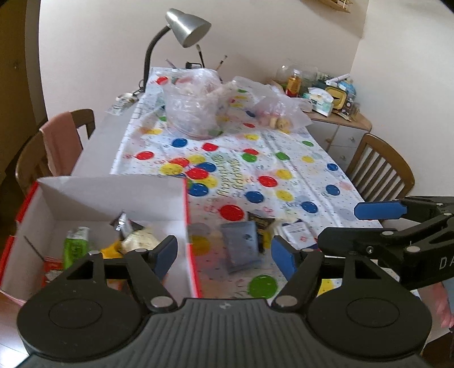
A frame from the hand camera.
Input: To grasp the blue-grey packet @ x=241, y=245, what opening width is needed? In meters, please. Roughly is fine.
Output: About 0.06 meters, judging by the image.
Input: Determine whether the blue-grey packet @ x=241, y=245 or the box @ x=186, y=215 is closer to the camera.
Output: Closer: the box
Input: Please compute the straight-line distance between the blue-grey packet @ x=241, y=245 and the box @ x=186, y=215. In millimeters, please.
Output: Straight line: 119 millimeters.
